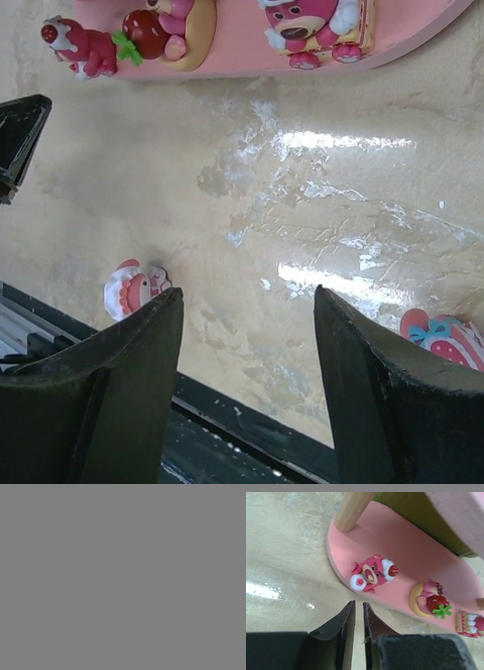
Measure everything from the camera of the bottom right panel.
### Given the wooden post near (352, 510) and pixel (464, 538), return the one farther from the camera.
The wooden post near (352, 510) is further.

### Given the pink bear near (374, 572) and pixel (325, 539), return the one farther from the camera.
Pixel (325, 539) is further.

### Compute the depth of pixel (420, 597) in camera coordinates.
Estimated at 8.7 in.

